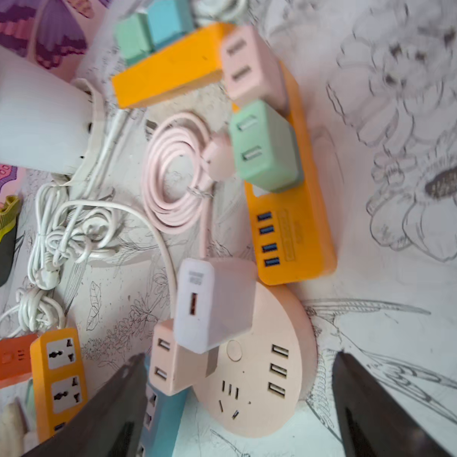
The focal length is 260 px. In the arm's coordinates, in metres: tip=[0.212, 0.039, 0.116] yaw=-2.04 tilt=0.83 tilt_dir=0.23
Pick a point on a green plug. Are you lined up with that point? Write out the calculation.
Green plug: at (262, 134)
Spot straight below the gripper: (331, 317)
Offset right in the image ≈ -0.010 m
Offset up in the image ≈ 0.102 m
Image right, in the arm's axes = (cos(yaw), sin(yaw)) = (cos(-2.04), sin(-2.04)) = (-0.452, -0.892)
Image up, in the arm's axes = (-sin(yaw), cos(yaw)) = (0.892, -0.452)
Move = offset right · image right + offset up · image up = -0.010 · (-0.452, -0.892) + 0.102 · (0.892, -0.452) = (0.096, -0.037) m
Target = tip + move = (0.212, 0.039) + (0.096, -0.037) = (0.308, 0.002) m
Length of the move = √(0.096² + (-0.037)²) = 0.103 m
Lined up (within 0.02 m)? 0.103 ≥ 0.02, so no
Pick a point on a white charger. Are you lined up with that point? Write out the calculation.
White charger: at (216, 283)
Spot straight below the gripper: (331, 317)
Offset right in the image ≈ -0.043 m
Offset up in the image ≈ 0.025 m
Image right, in the arm's axes = (cos(yaw), sin(yaw)) = (cos(-2.04), sin(-2.04)) = (-0.452, -0.892)
Image up, in the arm's axes = (-sin(yaw), cos(yaw)) = (0.892, -0.452)
Move = offset right · image right + offset up · image up = -0.043 · (-0.452, -0.892) + 0.025 · (0.892, -0.452) = (0.042, 0.027) m
Target = tip + move = (0.212, 0.039) + (0.042, 0.027) = (0.254, 0.066) m
Length of the move = √(0.042² + 0.027²) = 0.050 m
Lined up (within 0.02 m)? 0.050 ≥ 0.02, so no
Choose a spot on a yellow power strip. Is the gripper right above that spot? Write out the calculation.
Yellow power strip: at (56, 364)
Spot straight below the gripper: (331, 317)
Offset right in the image ≈ -0.355 m
Offset up in the image ≈ -0.092 m
Image right, in the arm's axes = (cos(yaw), sin(yaw)) = (cos(-2.04), sin(-2.04)) = (-0.452, -0.892)
Image up, in the arm's axes = (-sin(yaw), cos(yaw)) = (0.892, -0.452)
Move = offset right · image right + offset up · image up = -0.355 · (-0.452, -0.892) + (-0.092) · (0.892, -0.452) = (0.078, 0.358) m
Target = tip + move = (0.212, 0.039) + (0.078, 0.358) = (0.290, 0.397) m
Length of the move = √(0.078² + 0.358²) = 0.366 m
Lined up (within 0.02 m)? 0.366 ≥ 0.02, so no
